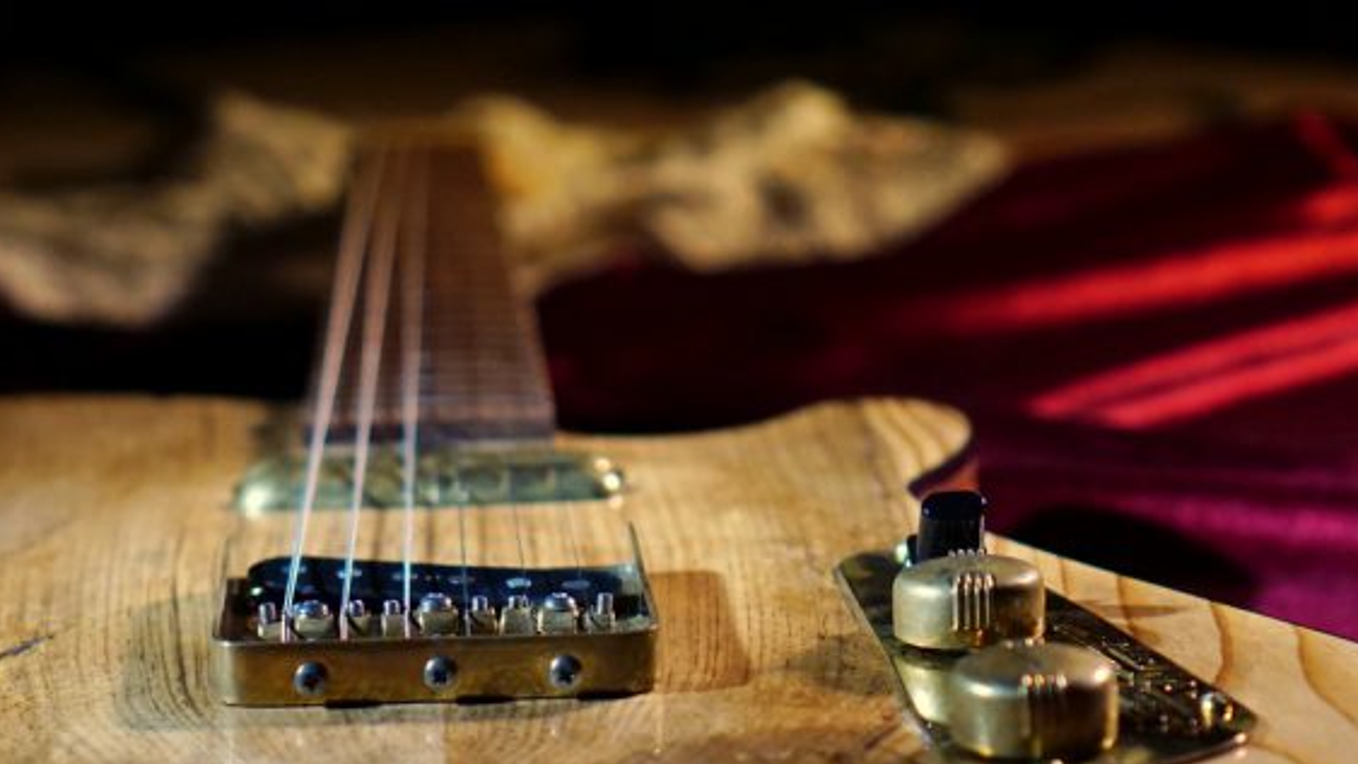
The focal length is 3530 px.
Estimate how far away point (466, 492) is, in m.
0.754
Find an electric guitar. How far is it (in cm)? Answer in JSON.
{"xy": [519, 743], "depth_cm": 61.2}
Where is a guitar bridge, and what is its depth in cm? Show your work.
Position in the image: (430, 630)
Edge pixels: (211, 635), (657, 630)
Size in the image = sqrt((657 - 211)^2 + (635 - 630)^2) = 446 px
Physical size: about 8.0 cm
Distance from the camera = focal length * physical size / size in the image = 3530 * 8.0 / 446 = 63.3 cm
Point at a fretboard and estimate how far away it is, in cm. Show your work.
Position in the image: (435, 304)
Edge pixels: (399, 138), (459, 439)
Size in the image = sqrt((459 - 399)^2 + (439 - 138)^2) = 307 px
Physical size: about 8.3 cm
Distance from the camera = focal length * physical size / size in the image = 3530 * 8.3 / 307 = 95.4 cm
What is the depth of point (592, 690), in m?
0.633
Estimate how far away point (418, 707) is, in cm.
63.1
